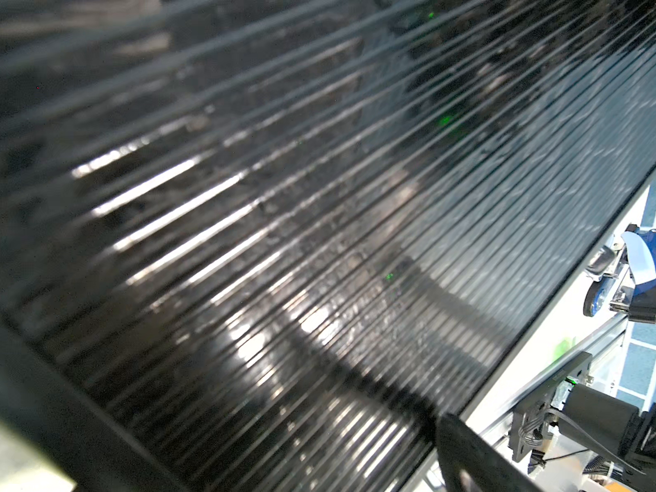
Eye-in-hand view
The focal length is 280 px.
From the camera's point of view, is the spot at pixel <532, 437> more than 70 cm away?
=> No
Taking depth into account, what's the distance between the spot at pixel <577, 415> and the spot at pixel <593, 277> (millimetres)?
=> 152 mm
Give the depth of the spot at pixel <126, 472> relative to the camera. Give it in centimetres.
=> 6.5 cm
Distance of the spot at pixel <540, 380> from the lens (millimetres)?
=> 339 mm
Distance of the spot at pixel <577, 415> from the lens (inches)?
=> 13.4 in
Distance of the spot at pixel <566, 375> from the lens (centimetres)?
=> 35.8 cm
